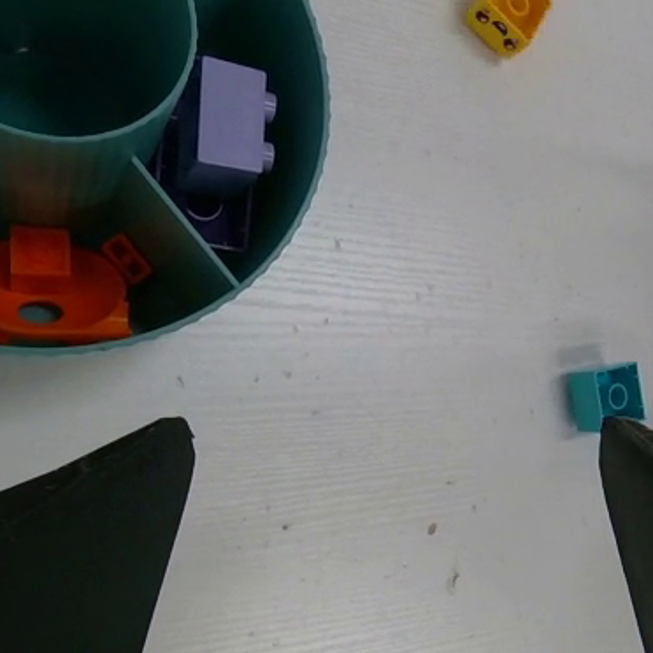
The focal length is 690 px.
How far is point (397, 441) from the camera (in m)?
0.312
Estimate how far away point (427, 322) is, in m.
0.323
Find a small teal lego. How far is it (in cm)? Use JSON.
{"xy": [606, 392], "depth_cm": 34.9}
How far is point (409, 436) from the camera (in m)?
0.315
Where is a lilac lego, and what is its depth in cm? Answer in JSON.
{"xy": [227, 106], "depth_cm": 20.0}
